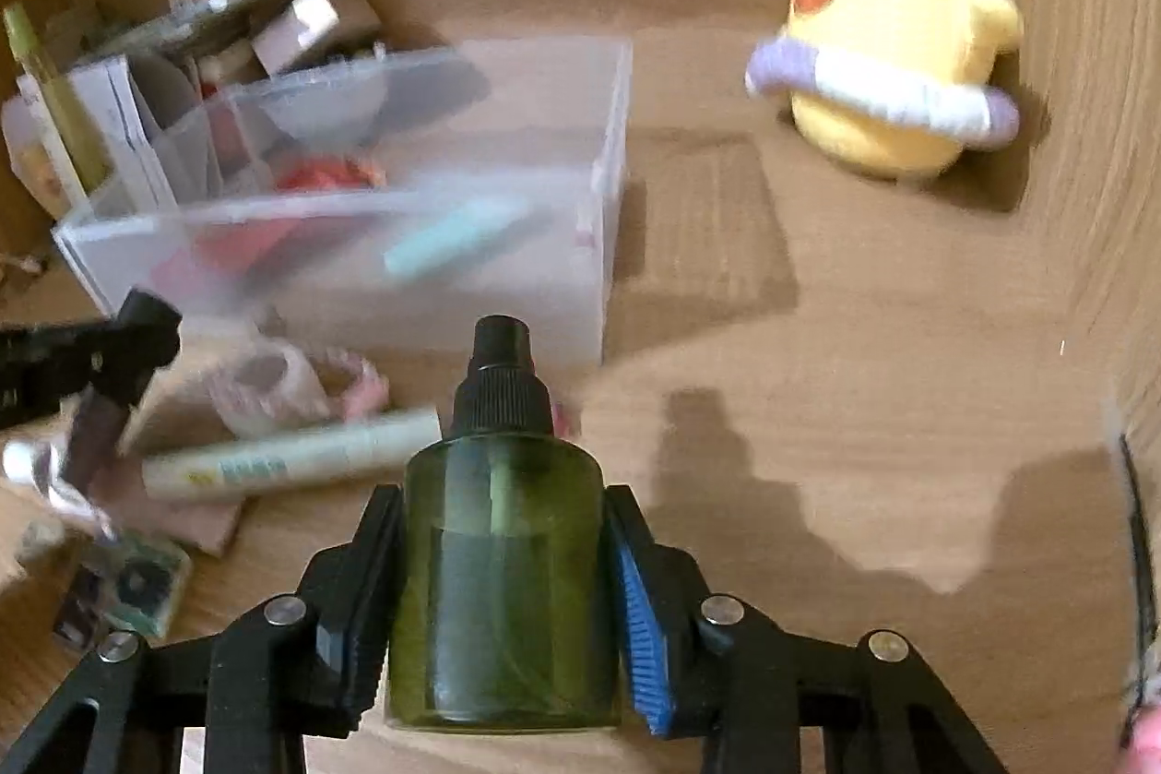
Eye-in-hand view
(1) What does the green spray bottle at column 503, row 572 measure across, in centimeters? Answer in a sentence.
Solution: To grasp the green spray bottle at column 503, row 572, the gripper must open about 3.5 centimeters.
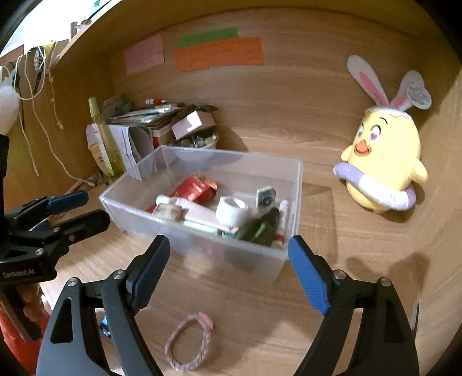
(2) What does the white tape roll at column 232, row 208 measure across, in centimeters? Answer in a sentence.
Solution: To grasp the white tape roll at column 232, row 208, the gripper must open about 3.9 centimeters.
